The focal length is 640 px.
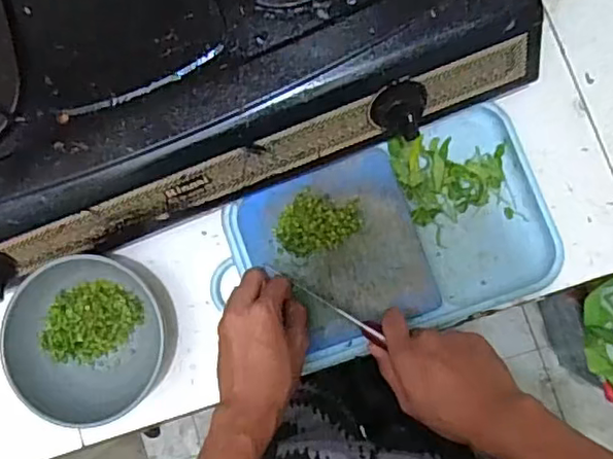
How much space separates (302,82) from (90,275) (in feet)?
0.97

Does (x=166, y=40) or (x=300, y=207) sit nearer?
(x=166, y=40)

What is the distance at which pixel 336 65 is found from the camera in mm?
555

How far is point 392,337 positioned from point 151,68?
0.32 meters

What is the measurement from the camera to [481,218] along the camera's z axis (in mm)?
645

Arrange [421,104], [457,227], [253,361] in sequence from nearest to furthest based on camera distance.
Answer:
[253,361] < [421,104] < [457,227]

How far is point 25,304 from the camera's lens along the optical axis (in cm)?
61.0

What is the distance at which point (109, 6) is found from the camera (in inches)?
22.41

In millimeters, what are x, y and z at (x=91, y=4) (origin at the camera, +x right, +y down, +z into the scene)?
(-195, -203, 569)

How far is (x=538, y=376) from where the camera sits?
1386 mm

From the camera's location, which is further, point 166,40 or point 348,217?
point 348,217

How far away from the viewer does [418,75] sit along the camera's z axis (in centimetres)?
57.1

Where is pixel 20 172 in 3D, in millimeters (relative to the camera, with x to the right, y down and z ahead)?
(-258, -52, 566)

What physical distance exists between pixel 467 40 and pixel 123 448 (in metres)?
1.05

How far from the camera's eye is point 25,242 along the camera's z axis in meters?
0.59

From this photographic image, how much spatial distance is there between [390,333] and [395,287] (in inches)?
2.62

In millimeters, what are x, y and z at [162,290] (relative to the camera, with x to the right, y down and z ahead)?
(-152, 65, 666)

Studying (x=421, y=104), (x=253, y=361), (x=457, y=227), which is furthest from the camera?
(x=457, y=227)

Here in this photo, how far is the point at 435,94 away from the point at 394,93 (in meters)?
0.04

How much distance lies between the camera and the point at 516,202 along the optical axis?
63.8 centimetres

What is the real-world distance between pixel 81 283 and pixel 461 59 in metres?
0.43

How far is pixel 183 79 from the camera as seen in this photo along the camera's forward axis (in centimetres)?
56.1

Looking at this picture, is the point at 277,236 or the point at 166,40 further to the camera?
the point at 277,236
